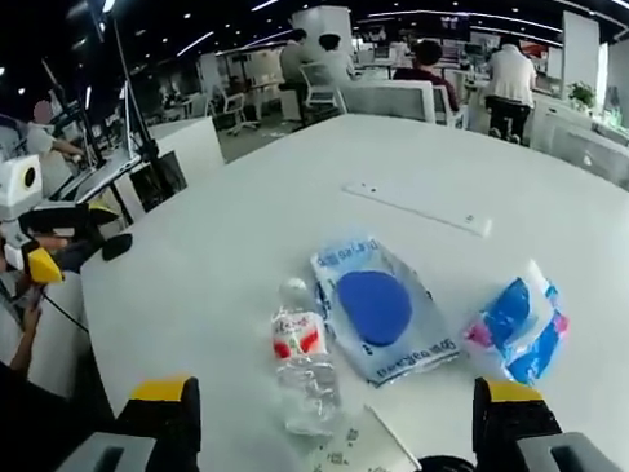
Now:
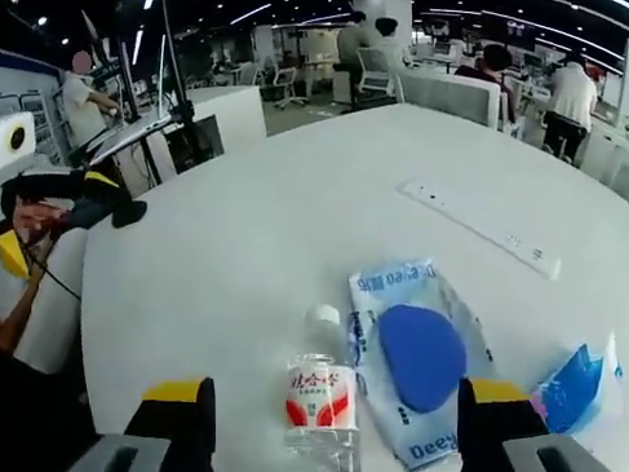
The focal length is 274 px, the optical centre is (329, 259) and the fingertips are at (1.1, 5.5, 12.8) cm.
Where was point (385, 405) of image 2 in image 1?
[351, 344]
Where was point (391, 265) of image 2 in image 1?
[342, 245]
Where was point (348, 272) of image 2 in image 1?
[308, 255]
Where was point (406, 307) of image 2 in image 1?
[357, 272]
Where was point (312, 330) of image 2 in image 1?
[285, 298]
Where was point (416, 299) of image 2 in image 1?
[364, 266]
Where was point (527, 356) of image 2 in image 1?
[465, 294]
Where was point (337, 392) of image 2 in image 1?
[309, 329]
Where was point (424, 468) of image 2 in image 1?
[388, 381]
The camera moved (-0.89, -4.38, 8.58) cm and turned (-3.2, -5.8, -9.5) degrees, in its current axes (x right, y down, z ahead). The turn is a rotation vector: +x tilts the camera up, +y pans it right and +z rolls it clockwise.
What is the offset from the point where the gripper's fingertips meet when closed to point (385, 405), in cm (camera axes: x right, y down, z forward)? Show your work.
In image 1: (351, 344)
Lens distortion: too large to triangulate
Depth ≈ 21.0 cm
Right of the camera ≈ 4.8 cm
Down from the camera ≈ 12.7 cm
From the fingertips = (right, down, depth) - fingertips = (4.8, 12.7, 21.0) - (1.1, 5.5, 12.8) = (3.7, 7.2, 8.2) cm
Would the fingertips close on that exact spot? no
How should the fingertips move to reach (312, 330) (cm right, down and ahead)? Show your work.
In image 1: (285, 298)
Lens distortion: small
Corrected for the turn = (285, 298) rotated by (3.2, 5.8, 9.5) degrees = (309, 277)
Disparity in y = 277 - 330 = -53 px
Pixels from centre = 277 - 259 = 18 px
Depth = (focal length * move down - pixels from centre * move ahead) / disparity = (274 * (-4.38) - 18 * 8.58) / (-53) = (-1200.12 - 154.44) / (-53) = -1354.56 / (-53) = 25.6 cm
Right of the camera ≈ -1.6 cm
Down from the camera ≈ 6.8 cm
From the fingertips = (right, down, depth) - fingertips = (-1.6, 6.8, 25.6) - (1.1, 5.5, 12.8) = (-2.7, 1.3, 12.8) cm
Would the fingertips close on that exact spot? no
